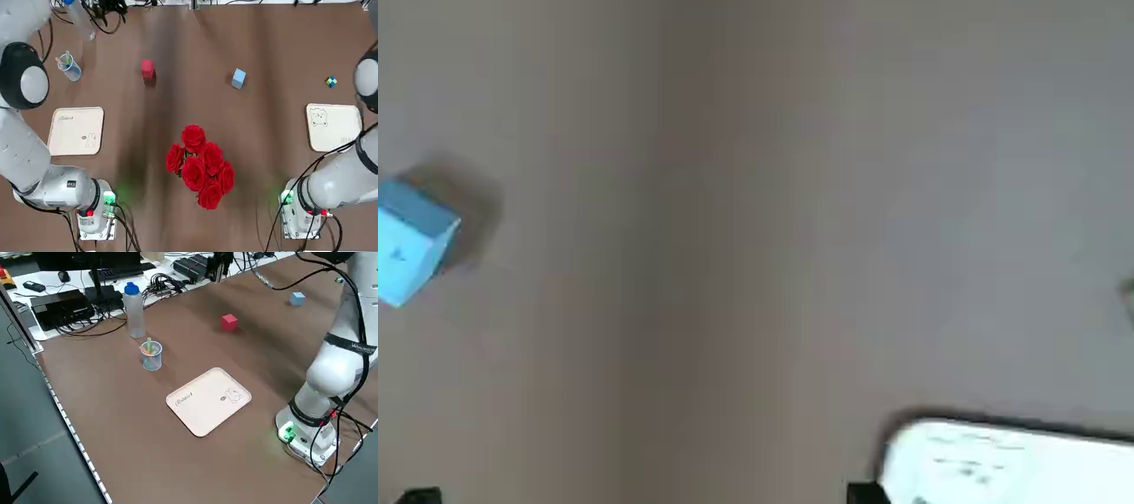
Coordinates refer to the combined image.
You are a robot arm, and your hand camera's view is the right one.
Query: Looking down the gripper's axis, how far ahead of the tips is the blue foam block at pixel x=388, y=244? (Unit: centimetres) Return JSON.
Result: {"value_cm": 30.5}
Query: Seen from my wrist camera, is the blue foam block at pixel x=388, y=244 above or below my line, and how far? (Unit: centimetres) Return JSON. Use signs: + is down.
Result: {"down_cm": -2.3}
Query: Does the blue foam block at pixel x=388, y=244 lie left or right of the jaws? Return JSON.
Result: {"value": "left"}
